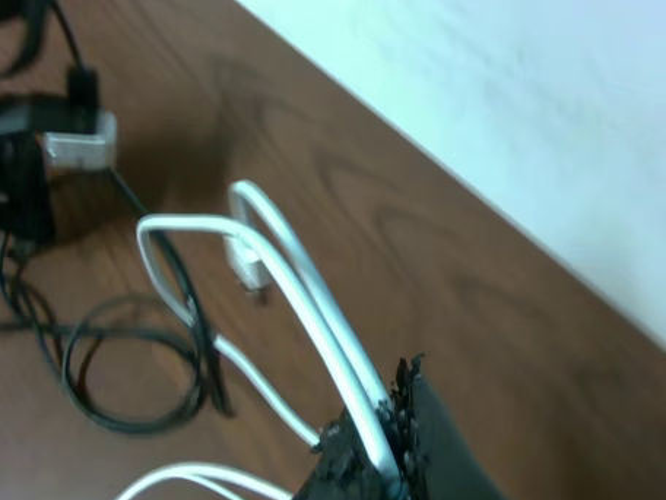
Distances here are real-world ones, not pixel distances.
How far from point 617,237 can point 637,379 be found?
0.131 meters

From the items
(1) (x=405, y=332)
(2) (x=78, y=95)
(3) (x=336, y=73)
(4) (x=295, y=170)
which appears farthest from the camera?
(3) (x=336, y=73)

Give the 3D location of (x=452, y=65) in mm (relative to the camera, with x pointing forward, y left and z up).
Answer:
(452, -117, 181)

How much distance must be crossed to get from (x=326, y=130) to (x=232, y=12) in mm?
254

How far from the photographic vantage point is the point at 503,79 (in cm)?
41.5

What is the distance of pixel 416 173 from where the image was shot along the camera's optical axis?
52.2 centimetres

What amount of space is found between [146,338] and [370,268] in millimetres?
198

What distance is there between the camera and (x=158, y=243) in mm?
442

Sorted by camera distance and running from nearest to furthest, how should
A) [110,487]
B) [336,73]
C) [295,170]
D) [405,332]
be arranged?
[110,487], [405,332], [295,170], [336,73]

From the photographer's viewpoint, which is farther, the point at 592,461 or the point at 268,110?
the point at 268,110

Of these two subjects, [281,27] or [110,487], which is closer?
[110,487]

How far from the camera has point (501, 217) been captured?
49.7 cm

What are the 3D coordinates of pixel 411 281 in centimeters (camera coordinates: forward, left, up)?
(44.3, -7.5, -3.0)

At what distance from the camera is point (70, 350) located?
0.382 m

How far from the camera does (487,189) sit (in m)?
0.500

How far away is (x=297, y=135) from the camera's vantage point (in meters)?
0.538

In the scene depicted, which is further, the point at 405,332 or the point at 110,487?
the point at 405,332

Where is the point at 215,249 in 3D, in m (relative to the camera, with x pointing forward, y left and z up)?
(0.444, 0.105, 0.001)

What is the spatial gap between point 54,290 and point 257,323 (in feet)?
0.545

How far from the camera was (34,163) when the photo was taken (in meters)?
0.365

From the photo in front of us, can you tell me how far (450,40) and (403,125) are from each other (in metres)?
0.125

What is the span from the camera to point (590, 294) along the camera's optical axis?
45.2 centimetres

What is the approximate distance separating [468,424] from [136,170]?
39.0cm
